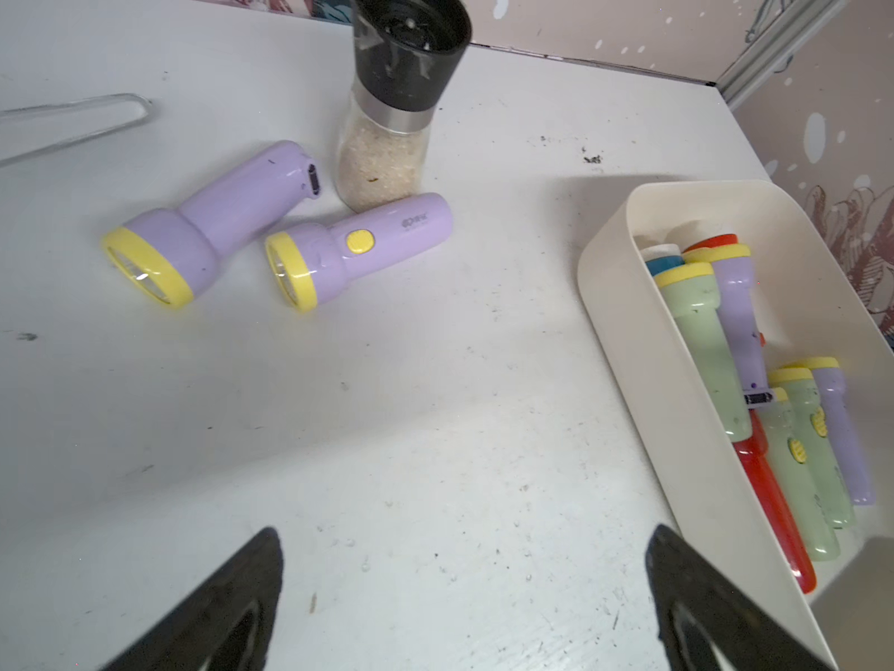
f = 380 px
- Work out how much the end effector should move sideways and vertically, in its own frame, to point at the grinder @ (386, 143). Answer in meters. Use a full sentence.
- Move the gripper 0.047 m to the left and 0.078 m up.
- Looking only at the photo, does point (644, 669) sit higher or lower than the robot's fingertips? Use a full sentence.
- Point (644, 669) is lower in the photo.
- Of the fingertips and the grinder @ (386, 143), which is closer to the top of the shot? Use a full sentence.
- The grinder @ (386, 143) is nearer the top of the shot than the fingertips.
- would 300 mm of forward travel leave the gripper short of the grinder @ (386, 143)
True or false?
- False.
